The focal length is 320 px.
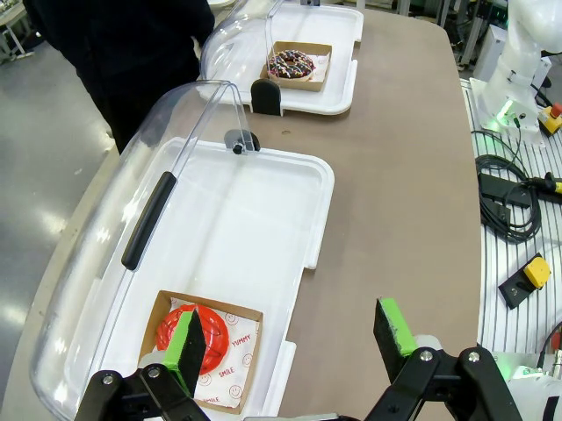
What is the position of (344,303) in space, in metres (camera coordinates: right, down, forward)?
(0.086, 0.117, 0.408)

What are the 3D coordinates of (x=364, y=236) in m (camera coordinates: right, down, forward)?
(0.123, 0.031, 0.452)

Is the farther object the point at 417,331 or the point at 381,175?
the point at 381,175

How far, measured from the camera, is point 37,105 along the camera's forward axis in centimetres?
217.5

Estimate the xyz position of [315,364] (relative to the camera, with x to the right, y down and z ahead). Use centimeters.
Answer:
(4.5, 18.9, 37.1)

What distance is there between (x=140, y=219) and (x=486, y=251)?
2.116 feet

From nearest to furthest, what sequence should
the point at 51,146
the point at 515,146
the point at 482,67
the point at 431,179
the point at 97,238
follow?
the point at 97,238 < the point at 431,179 < the point at 515,146 < the point at 482,67 < the point at 51,146

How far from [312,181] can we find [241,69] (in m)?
0.332

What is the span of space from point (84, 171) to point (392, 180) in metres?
1.880

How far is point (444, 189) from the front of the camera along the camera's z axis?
48.2 cm

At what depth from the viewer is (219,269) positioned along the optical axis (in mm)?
434

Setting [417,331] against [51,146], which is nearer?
[417,331]

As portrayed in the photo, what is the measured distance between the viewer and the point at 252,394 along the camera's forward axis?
34.8 centimetres

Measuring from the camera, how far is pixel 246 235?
456 mm

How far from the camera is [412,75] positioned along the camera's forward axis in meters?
0.628

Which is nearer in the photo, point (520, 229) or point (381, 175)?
point (381, 175)

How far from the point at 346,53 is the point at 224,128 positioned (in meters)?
0.400

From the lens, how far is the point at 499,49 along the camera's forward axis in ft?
4.720

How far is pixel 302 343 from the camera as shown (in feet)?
1.264

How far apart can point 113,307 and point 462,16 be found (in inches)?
103.93

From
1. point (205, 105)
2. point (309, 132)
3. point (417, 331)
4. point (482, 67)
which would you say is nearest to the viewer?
point (205, 105)

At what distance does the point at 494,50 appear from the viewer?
146.3cm

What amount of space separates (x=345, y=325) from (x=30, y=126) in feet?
9.484
